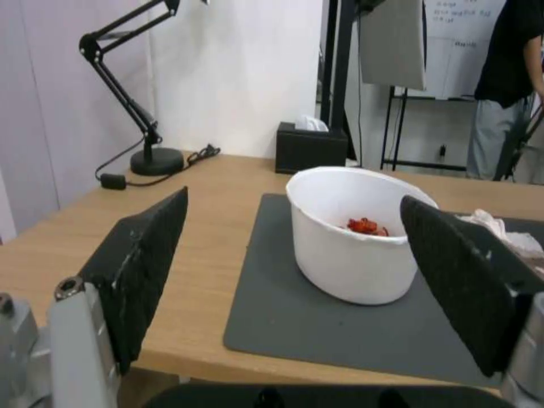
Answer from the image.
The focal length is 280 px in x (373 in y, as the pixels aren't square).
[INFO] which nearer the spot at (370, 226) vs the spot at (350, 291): spot at (350, 291)
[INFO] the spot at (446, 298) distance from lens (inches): 4
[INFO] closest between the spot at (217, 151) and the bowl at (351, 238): bowl at (351, 238)
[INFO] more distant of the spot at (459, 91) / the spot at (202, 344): spot at (459, 91)
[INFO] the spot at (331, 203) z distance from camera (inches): 21
